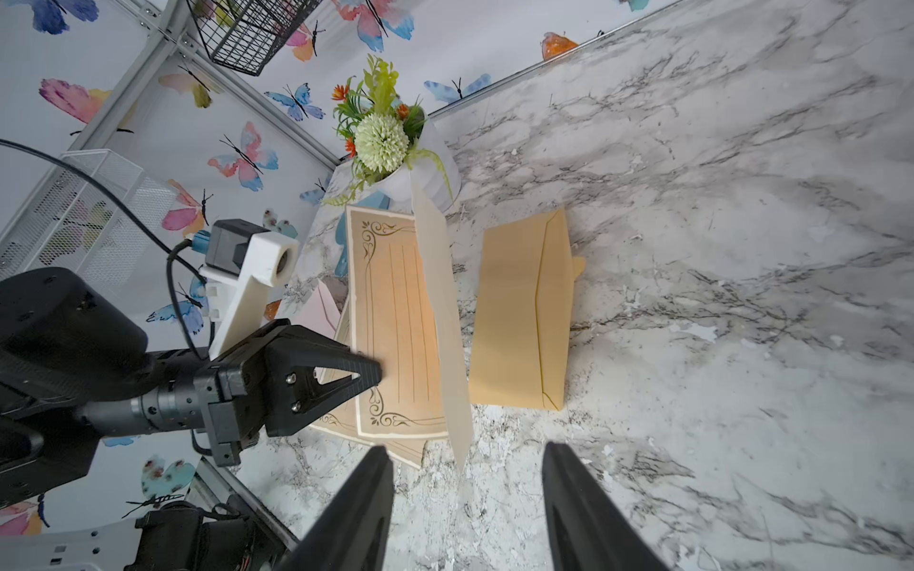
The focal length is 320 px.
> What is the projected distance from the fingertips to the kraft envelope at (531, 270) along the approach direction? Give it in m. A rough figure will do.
0.27
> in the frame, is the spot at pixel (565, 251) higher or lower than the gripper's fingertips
higher
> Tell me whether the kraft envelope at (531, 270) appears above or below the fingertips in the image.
above
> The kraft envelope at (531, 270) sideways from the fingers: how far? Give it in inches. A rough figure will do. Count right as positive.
3
